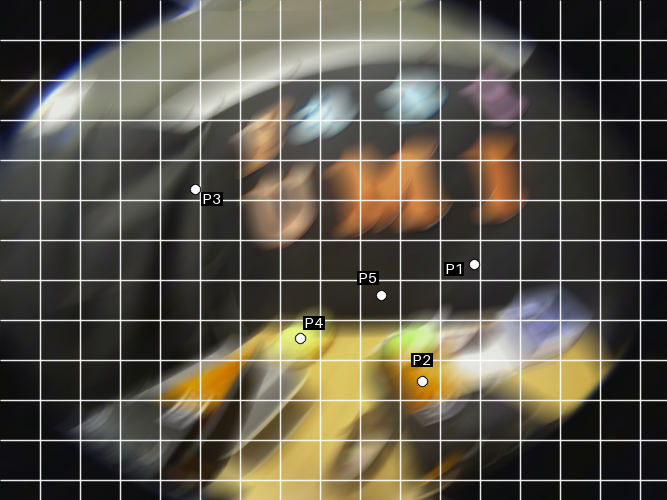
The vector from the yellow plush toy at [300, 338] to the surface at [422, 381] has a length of 21.3 in.
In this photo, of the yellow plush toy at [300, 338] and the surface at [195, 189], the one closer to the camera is the yellow plush toy at [300, 338].
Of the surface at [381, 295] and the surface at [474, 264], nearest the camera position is the surface at [474, 264].
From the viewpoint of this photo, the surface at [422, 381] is 3.7 in away.
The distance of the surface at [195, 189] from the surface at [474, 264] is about 54.7 in.
